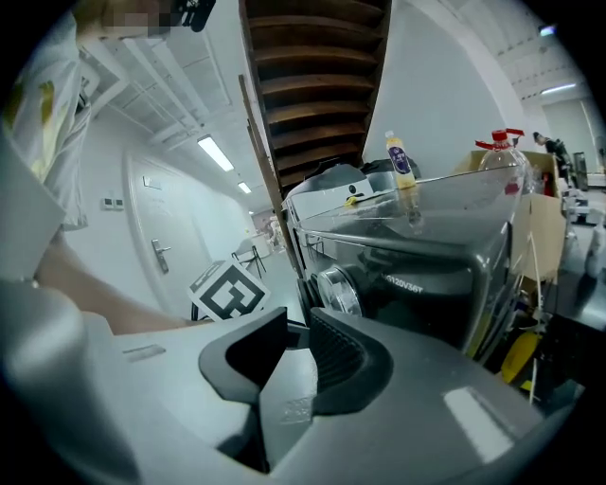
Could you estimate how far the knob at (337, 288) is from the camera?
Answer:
0.11 m
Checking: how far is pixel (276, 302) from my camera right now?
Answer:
1.57 m
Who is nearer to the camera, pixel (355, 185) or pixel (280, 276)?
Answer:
pixel (355, 185)
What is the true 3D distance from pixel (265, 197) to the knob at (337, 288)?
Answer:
4.10 m
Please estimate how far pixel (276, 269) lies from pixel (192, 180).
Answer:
2.16 m
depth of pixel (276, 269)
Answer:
2.60 m
